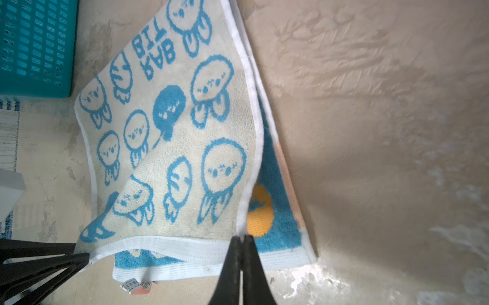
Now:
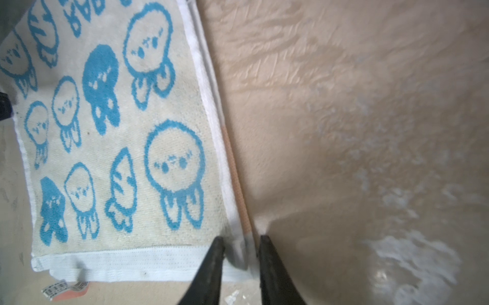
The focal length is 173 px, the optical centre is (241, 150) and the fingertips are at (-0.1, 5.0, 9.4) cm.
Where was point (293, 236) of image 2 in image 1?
[365, 221]
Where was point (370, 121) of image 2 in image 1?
[448, 129]
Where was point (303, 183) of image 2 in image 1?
[379, 176]
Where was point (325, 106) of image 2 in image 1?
[405, 114]
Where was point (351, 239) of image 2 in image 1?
[423, 227]
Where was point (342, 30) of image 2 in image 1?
[424, 55]
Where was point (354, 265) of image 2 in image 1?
[425, 249]
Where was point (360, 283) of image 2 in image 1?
[430, 264]
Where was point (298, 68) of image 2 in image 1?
[380, 82]
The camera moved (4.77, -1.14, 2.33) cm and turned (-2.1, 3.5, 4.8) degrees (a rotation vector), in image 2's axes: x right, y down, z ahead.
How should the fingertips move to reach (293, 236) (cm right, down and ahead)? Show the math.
Match in image 1: (365, 221)
Lens distortion: small
Without the rotation = (365, 221) rotated by (2.1, -3.5, -4.8) degrees = (353, 201)
Parallax in x = 353 - 293 = 60 px
Pixels from centre = 353 - 241 = 112 px
Depth = (focal length × move right - pixels from centre × move ahead) / parallax = (173 × 4.77 - 112 × 2.33) / 60 = (825.21 - 260.96) / 60 = 564.25 / 60 = 9.4 cm
Right of the camera ≈ 2.8 cm
Down from the camera ≈ 4.4 cm
Offset = (right, down, depth) - fingertips = (2.8, 4.4, 9.4) - (-0.1, 5.0, 9.4) = (2.9, -0.6, 0.0) cm
Is that point where the fingertips would close? maybe
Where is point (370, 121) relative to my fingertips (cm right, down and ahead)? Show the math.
Match in image 1: (448, 129)
Lens distortion: small
Without the rotation = (448, 129) rotated by (2.1, -3.5, -4.8) degrees = (423, 108)
Parallax in x = 423 - 370 = 53 px
Pixels from centre = 423 - 241 = 182 px
Depth = (focal length × move right - pixels from centre × move ahead) / parallax = (173 × 4.77 - 182 × 2.33) / 53 = (825.21 - 424.06) / 53 = 401.15 / 53 = 7.6 cm
Right of the camera = (x - centre x) × depth / focal length = (370 - 241) × 7.6 / 173 = 5.7 cm
Down from the camera = (y - centre y) × depth / focal length = (121 - 150) × 7.6 / 173 = -1.3 cm
Offset = (right, down, depth) - fingertips = (5.7, -1.3, 7.6) - (-0.1, 5.0, 9.4) = (5.8, -6.3, -1.8) cm
Is that point where the fingertips would close? no
